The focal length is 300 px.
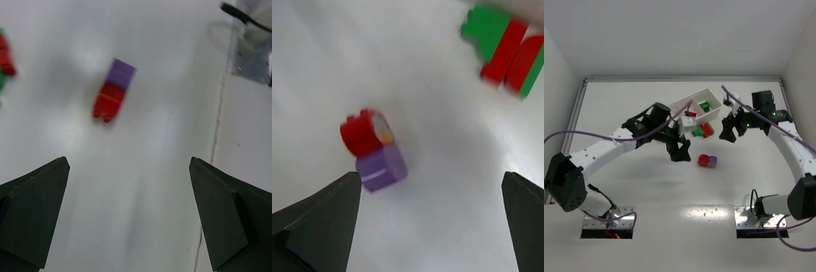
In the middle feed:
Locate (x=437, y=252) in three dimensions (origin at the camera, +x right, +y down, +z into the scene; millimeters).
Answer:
(32, 130, 330)

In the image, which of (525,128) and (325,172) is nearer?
(525,128)

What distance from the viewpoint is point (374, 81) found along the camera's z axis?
34.9 centimetres

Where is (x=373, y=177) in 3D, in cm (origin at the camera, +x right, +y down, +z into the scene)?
(-3.2, 3.9, 28.6)

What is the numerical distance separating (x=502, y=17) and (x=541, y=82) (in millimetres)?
81

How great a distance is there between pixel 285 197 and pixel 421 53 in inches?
9.22

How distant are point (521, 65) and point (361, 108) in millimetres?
181

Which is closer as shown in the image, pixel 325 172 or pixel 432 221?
pixel 432 221

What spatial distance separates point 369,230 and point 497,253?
145mm

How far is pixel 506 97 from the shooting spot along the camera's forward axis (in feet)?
1.042

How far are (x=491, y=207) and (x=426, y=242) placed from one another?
0.083m

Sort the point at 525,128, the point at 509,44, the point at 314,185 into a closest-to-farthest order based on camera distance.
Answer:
the point at 509,44
the point at 525,128
the point at 314,185

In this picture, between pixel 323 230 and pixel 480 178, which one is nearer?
pixel 323 230

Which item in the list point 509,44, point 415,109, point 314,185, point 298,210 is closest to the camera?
point 298,210

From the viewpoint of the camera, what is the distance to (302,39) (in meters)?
0.370

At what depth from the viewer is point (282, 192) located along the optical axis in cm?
37.2

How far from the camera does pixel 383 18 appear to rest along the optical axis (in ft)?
1.144

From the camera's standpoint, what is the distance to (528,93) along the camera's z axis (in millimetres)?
285

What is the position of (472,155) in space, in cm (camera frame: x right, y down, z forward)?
(7.1, 2.2, 32.4)

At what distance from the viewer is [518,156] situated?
0.314m

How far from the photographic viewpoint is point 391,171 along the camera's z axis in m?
0.284

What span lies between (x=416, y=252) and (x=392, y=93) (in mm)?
182

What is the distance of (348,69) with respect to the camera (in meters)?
0.356
